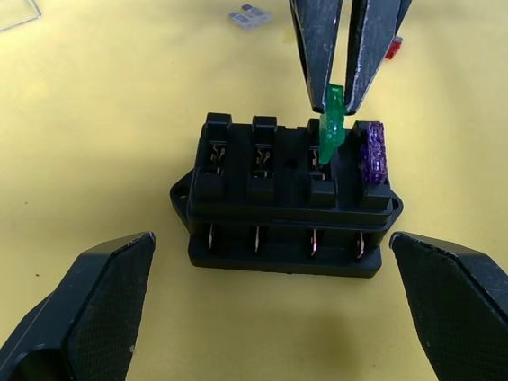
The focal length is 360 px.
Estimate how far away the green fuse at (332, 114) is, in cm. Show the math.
Actual span ≈ 2.0 cm
Endpoints: (331, 158), (333, 85)
Apparent span = sqrt((333 - 331)^2 + (158 - 85)^2) = 73 px
Distance from the camera = focal length * actual span / apparent span = 360 * 2.0 / 73 = 9.9 cm
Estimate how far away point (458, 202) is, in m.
0.127
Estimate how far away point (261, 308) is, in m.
0.112
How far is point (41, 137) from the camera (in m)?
0.150
